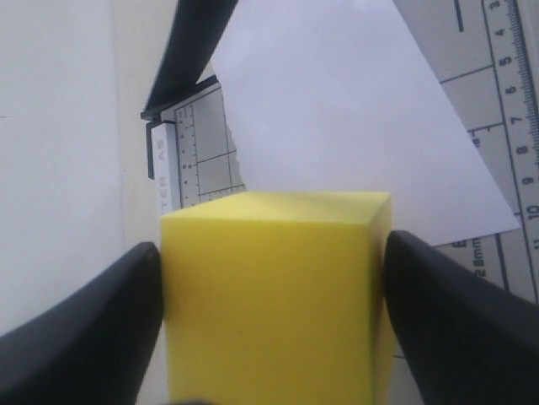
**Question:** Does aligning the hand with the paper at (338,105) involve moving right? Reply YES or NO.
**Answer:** YES

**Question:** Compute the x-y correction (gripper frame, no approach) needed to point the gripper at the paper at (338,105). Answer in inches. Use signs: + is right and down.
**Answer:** (1.4, -1.5)

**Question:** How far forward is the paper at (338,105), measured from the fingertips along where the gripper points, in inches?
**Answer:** 3.2

